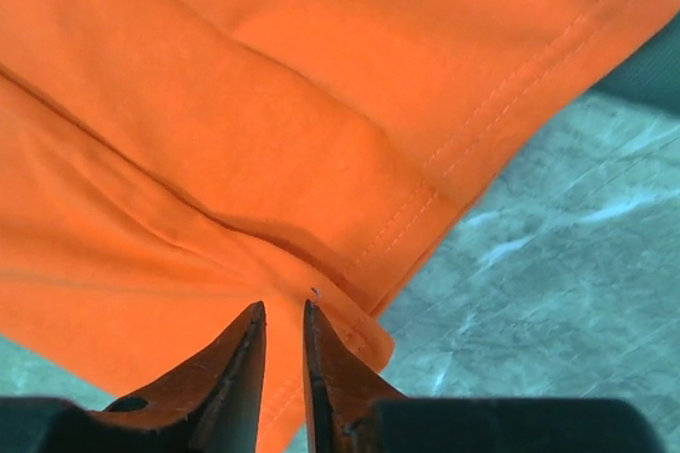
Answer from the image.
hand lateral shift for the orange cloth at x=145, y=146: 50 millimetres to the left
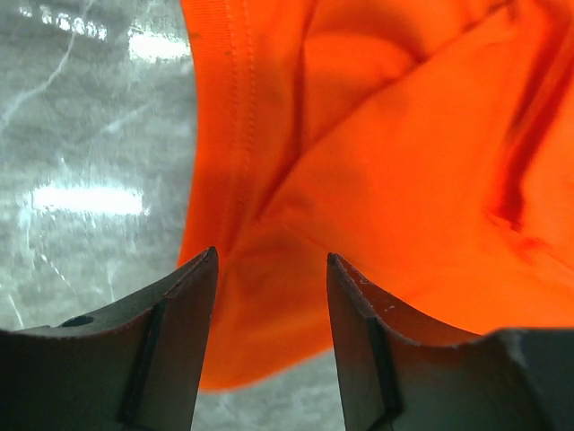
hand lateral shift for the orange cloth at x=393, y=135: 60 millimetres to the right
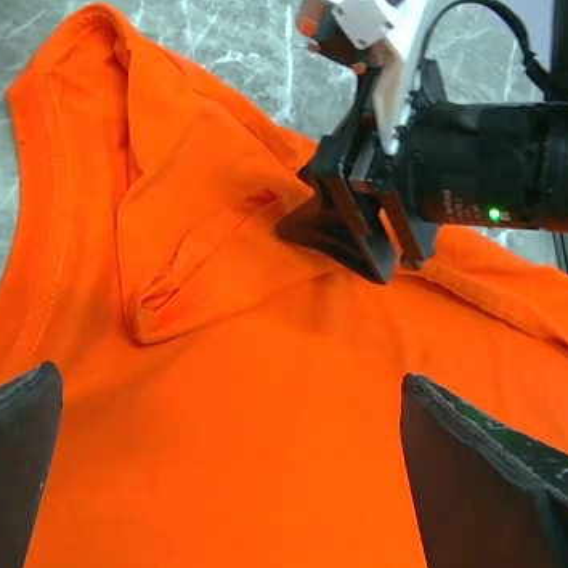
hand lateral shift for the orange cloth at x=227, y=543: 10 millimetres to the left
